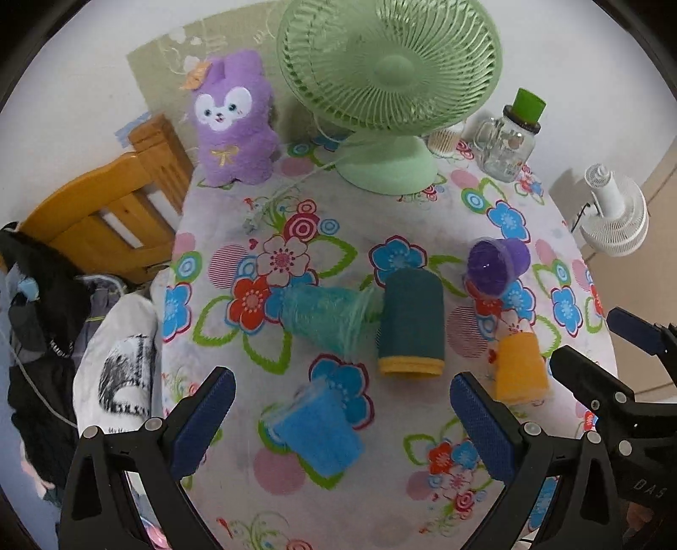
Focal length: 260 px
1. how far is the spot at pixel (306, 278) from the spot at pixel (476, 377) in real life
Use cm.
~23.9 centimeters
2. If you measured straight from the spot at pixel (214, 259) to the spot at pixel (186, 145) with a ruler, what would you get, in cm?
~26.4 centimeters
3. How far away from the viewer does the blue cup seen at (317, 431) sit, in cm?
~19.6 centimeters
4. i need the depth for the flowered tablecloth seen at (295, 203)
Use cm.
~36.5 centimeters
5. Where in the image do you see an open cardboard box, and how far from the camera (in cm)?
not in frame
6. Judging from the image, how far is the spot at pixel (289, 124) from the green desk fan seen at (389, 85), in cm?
~28.2 centimeters
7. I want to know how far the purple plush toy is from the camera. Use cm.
~28.4 centimeters
